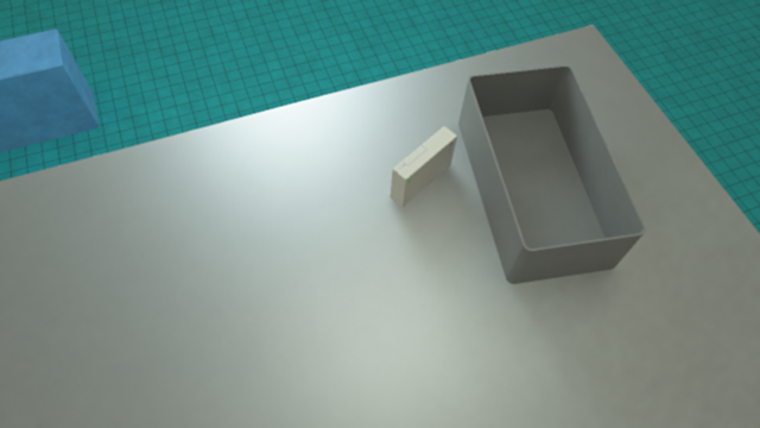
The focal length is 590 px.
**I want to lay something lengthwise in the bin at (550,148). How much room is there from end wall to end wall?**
292 mm

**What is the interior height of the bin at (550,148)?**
99 mm

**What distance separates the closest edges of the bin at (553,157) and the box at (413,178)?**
32 mm

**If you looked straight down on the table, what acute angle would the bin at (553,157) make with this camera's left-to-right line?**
80 degrees

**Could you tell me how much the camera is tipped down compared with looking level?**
59 degrees

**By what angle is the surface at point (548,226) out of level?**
0 degrees

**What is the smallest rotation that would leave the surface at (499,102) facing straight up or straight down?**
90 degrees

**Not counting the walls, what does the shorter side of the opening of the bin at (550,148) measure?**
158 mm

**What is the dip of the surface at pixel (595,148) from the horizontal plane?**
90 degrees

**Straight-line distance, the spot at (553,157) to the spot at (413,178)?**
249 mm

